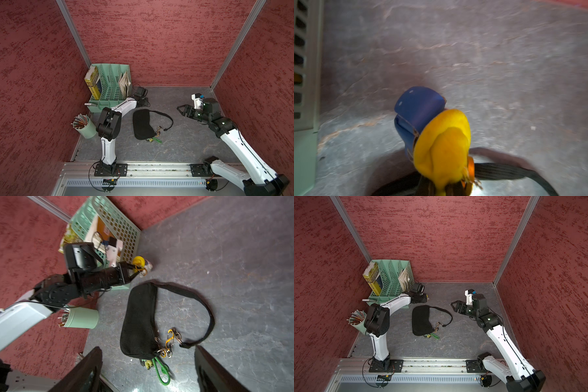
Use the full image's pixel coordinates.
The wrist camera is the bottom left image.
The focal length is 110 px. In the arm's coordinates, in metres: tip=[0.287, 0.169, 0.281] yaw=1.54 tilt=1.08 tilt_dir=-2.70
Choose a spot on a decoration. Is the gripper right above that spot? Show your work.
Decoration: pixel (145, 270)
Where the gripper would land: (217, 349)
Error right in the picture ≈ -0.178 m
Error up in the picture ≈ 0.253 m
Picture right, in the arm's axes = (cos(yaw), sin(yaw)) = (cos(1.54), sin(1.54)) = (0.031, 1.000)
Picture up, in the arm's axes = (-sin(yaw), cos(yaw)) = (-1.000, 0.031)
Move = error right * picture right + error up * picture up = -0.178 * (0.031, 1.000) + 0.253 * (-1.000, 0.031) = (-0.259, -0.170) m
Goal = tip + move = (0.287, 0.169) + (-0.259, -0.170) = (0.028, -0.001) m
Length of the move = sqrt((-0.259)^2 + (-0.170)^2) = 0.310 m
Lined up (within 0.02 m)? 0.310 >= 0.02, so no
